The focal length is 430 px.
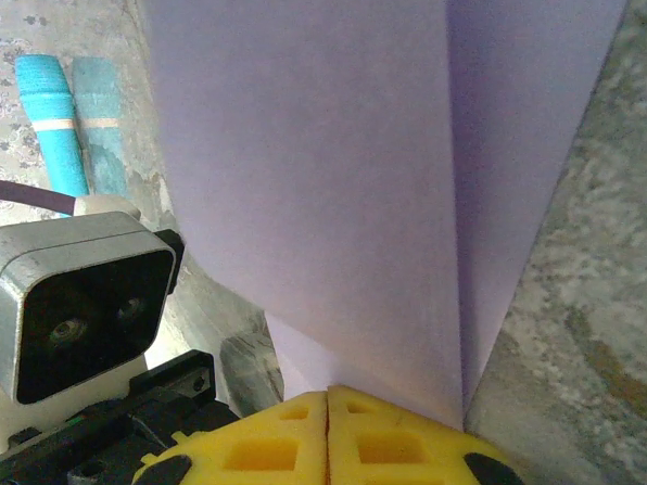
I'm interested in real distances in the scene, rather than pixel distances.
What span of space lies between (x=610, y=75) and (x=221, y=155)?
8.9 centimetres

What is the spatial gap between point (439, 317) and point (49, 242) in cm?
9.1

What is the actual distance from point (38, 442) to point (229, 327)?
67mm

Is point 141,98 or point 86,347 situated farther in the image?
point 141,98

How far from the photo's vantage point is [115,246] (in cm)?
10.9

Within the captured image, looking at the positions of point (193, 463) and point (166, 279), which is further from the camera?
point (166, 279)

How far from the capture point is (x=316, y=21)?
7.7cm

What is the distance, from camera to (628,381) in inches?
1.88

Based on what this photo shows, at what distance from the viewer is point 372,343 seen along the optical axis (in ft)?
0.27

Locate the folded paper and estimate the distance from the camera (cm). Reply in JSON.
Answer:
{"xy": [334, 173], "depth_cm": 8.1}

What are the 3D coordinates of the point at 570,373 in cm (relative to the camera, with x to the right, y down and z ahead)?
(3.2, 1.7, 5.3)

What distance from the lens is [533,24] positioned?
0.05 metres

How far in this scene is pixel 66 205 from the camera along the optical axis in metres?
0.15

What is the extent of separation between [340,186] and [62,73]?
45.9 centimetres

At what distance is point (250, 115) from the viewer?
99 mm

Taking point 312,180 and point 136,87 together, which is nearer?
point 312,180

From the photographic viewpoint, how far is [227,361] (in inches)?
6.77

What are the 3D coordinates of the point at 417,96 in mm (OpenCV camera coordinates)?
(14, -22, 63)
